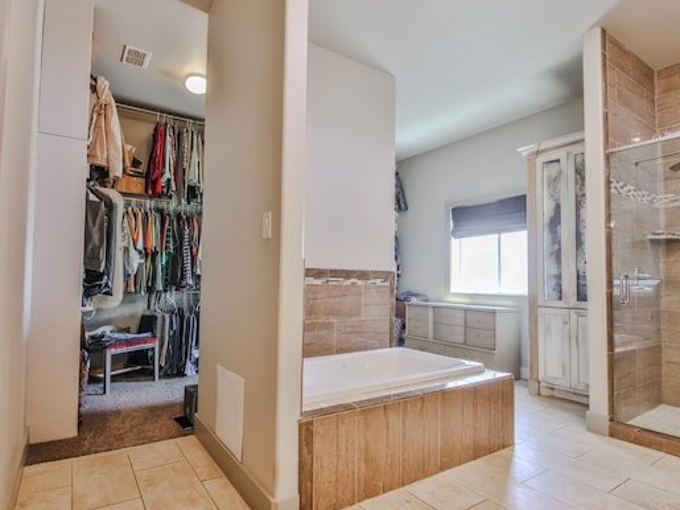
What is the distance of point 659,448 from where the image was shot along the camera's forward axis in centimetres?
249

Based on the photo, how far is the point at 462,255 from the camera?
510cm

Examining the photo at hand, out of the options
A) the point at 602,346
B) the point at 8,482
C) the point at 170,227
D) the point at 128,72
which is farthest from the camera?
the point at 170,227

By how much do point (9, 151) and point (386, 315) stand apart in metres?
2.81

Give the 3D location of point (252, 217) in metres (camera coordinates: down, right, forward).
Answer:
(-0.17, -0.41, 1.82)

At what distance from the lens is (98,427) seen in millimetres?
2426

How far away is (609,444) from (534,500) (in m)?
1.07

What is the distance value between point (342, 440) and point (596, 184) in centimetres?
246

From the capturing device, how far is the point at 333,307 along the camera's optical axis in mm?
3175

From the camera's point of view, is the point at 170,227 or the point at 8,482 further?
the point at 170,227

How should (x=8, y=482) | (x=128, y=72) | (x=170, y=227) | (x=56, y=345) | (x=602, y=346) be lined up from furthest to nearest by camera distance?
1. (x=170, y=227)
2. (x=128, y=72)
3. (x=602, y=346)
4. (x=56, y=345)
5. (x=8, y=482)

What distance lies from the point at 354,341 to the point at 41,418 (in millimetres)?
2136

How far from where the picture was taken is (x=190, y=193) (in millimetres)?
4109

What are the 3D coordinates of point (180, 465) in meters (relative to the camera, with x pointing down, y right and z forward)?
(1.09, -0.83, 1.99)

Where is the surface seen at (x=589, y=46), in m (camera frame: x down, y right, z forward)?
(-1.46, 1.74, 2.94)

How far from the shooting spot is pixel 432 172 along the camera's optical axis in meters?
5.44

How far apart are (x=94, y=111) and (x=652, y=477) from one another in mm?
4028

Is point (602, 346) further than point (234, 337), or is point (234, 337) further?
point (602, 346)

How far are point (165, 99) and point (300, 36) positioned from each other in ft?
9.35

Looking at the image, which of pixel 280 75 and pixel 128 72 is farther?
pixel 128 72

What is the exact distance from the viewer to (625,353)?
2.91m

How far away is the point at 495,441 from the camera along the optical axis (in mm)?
2344

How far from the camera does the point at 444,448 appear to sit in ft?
6.80
